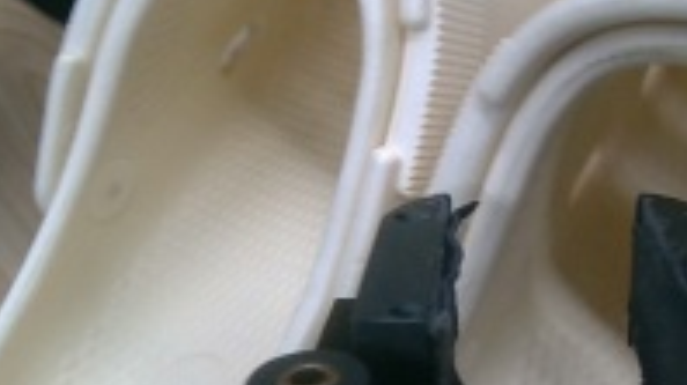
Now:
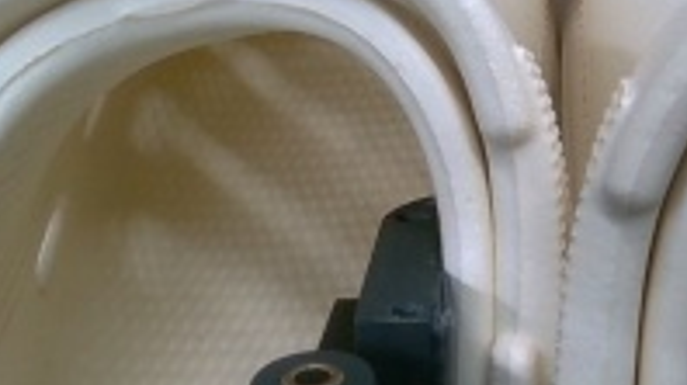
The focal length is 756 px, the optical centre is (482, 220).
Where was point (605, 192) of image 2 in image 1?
moved
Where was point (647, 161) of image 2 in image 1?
moved
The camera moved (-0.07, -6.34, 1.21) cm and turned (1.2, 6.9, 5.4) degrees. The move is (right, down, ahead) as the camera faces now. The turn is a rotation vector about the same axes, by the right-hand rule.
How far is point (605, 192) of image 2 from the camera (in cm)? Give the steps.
In image 1: it moved, so can't triangulate
Estimated depth ≈ 7.3 cm
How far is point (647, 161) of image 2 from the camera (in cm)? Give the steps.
In image 1: it moved, so can't triangulate
Estimated depth ≈ 7.0 cm
